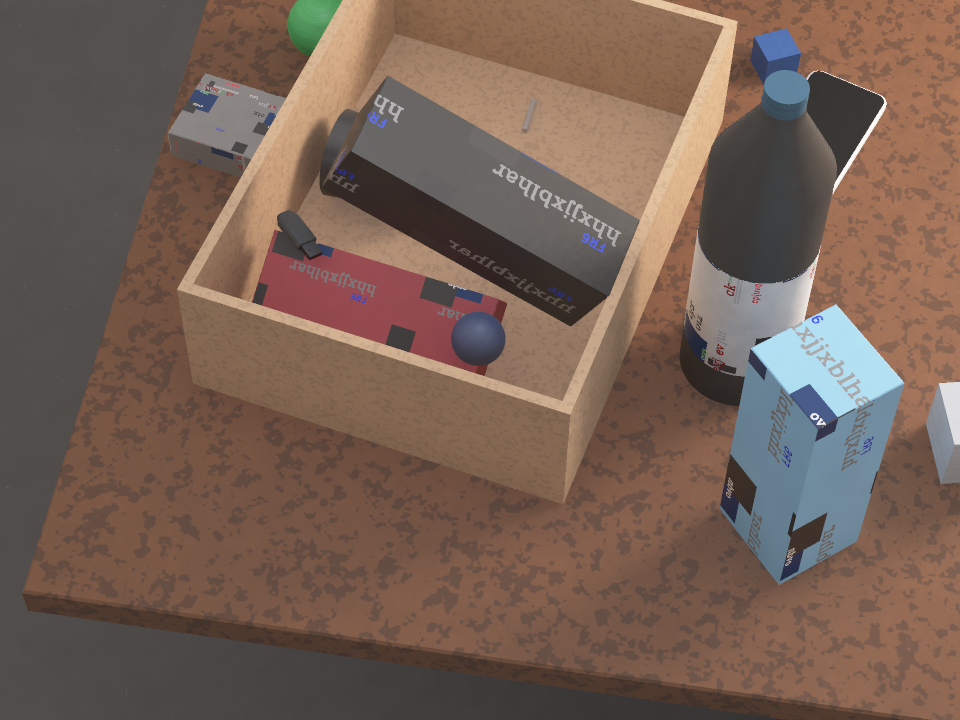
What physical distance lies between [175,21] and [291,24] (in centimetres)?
92.4

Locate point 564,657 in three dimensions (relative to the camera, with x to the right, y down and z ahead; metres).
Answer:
(0.060, 0.210, 1.539)

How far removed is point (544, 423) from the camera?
5.033 ft

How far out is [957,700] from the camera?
59.98 inches

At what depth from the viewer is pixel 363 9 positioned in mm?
1768

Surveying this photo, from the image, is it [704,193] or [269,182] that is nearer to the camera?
[704,193]

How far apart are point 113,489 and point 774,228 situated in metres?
0.52

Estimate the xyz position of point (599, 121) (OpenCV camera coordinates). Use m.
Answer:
(0.100, -0.199, 1.822)

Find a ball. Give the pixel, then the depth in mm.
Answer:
(478, 338), 1576 mm

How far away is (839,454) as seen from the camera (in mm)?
1456

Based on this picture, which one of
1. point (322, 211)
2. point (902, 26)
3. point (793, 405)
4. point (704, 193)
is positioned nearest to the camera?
point (793, 405)

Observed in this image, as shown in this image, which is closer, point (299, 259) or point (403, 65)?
point (299, 259)

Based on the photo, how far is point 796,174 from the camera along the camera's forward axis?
146.1 centimetres

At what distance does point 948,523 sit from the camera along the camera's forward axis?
5.268 feet

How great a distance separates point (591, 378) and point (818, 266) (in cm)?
27.9

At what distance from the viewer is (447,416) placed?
1573 millimetres

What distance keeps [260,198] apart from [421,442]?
227mm

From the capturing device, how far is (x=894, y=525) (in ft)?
5.26
